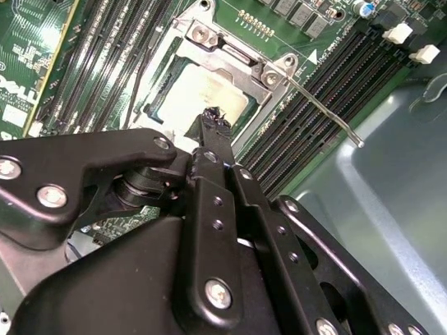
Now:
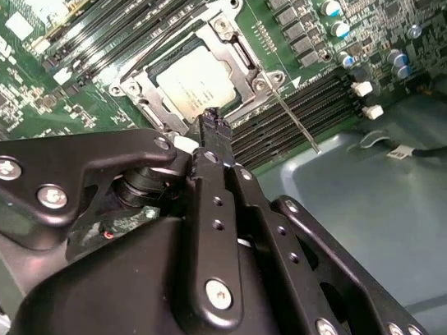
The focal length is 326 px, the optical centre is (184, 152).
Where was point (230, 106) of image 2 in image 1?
[248, 113]
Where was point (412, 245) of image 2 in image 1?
out of view
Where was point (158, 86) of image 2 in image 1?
[162, 122]
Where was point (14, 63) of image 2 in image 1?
hidden
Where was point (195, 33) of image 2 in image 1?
[176, 53]
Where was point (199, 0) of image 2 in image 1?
[166, 18]
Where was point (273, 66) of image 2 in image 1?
[278, 52]
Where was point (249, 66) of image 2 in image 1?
[250, 64]
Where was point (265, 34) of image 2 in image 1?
[254, 21]
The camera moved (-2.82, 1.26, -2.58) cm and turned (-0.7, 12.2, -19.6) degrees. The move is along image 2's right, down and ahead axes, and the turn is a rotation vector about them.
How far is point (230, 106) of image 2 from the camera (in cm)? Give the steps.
Match in image 1: (248, 113)
Lens distortion: small
With the camera's turn undone = (248, 113) rotated by (0.7, -12.2, 19.6) degrees = (189, 122)
Parallax in x = 189 − 230 = -41 px
Pixels from centre = 189 − 184 = 5 px
Depth = (focal length × move right − pixels from centre × move ahead) / parallax = (326 × (-2.82) − 5 × (-2.58)) / (-41) = (-919.32 − (-12.9)) / (-41) = -906.42 / (-41) = 22.1 cm
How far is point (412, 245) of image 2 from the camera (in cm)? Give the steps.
Match in image 1: out of view, so can't triangulate
Depth by eye ≈ 15.7 cm
